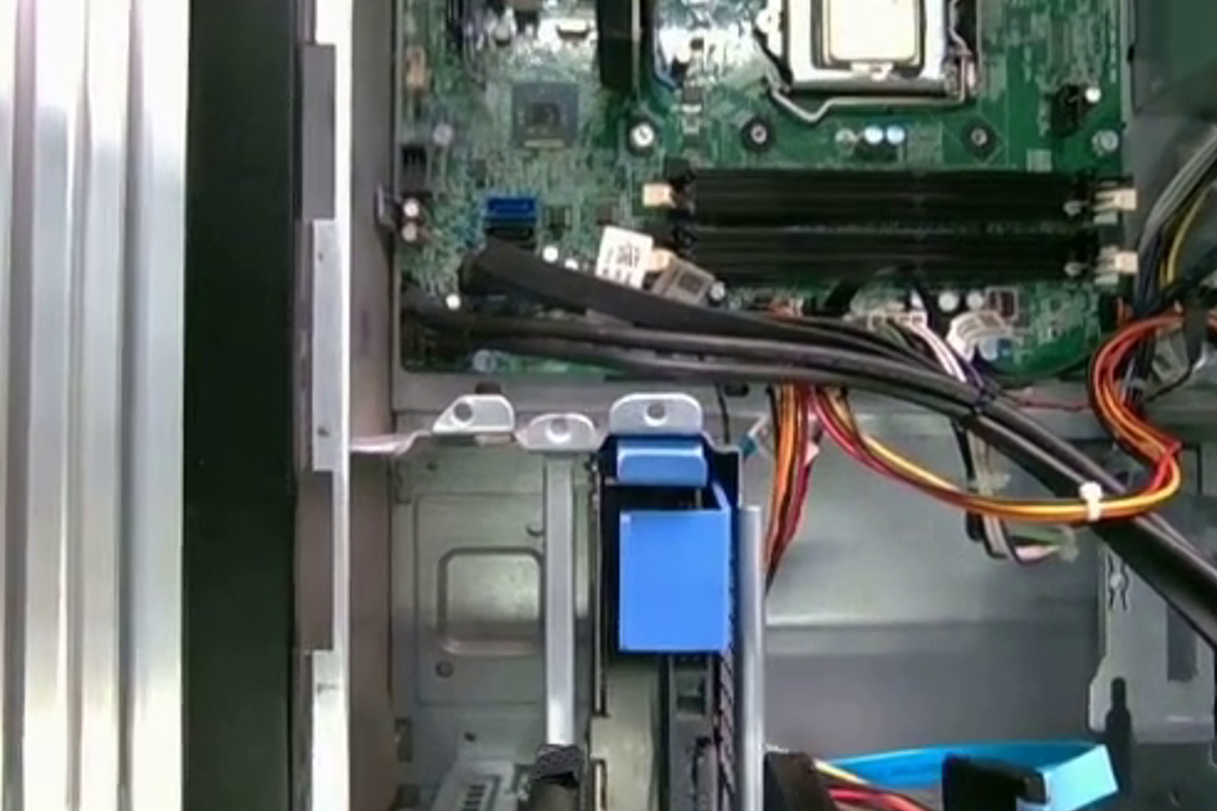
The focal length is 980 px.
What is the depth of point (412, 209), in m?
0.31
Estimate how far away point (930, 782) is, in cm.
22.9
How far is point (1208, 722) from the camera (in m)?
0.28
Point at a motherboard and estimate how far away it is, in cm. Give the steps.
Pixel: (749, 50)
Edges: (398, 66), (1124, 84)
Apparent size = √((1124 - 398)² + (84 - 66)²) = 726 px
Actual size ≈ 24.4 cm
Distance from the camera = focal length · actual size / apparent size = 980 · 24.4 / 726 = 32.9 cm
